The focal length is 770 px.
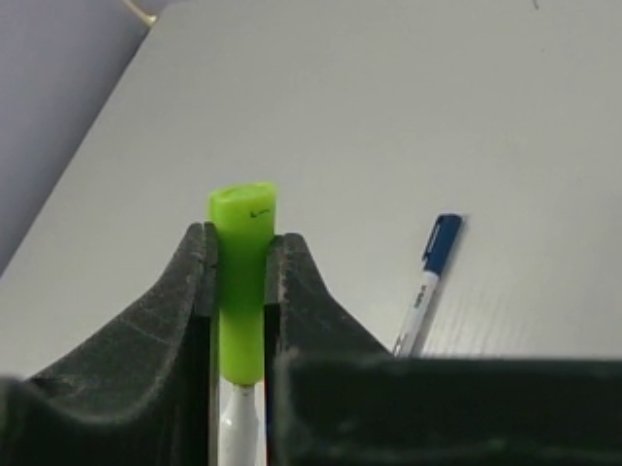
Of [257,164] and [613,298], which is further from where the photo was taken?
[257,164]

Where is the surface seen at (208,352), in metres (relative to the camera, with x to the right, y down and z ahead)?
(-0.013, 0.014, 0.095)

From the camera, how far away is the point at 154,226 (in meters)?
0.661

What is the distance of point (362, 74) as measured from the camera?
0.608 m

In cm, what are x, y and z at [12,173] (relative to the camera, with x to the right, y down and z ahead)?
(-32.5, -6.5, 81.8)

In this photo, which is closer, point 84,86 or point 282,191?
point 282,191

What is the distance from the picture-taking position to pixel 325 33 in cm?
66.6

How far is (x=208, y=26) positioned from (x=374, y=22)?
0.227 m

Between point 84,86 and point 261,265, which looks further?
point 84,86

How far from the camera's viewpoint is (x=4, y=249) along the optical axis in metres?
0.820

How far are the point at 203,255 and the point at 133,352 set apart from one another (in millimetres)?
41

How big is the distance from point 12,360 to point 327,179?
33.1 centimetres

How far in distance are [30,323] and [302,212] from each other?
0.963 ft

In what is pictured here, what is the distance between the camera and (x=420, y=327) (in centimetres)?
45.9

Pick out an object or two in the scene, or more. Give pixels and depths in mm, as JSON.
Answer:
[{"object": "blue-capped pen", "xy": [428, 276], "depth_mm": 466}]

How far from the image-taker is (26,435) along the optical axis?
0.040 metres

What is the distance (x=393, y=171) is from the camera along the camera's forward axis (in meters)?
0.535

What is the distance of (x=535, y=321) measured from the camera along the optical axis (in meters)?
0.421
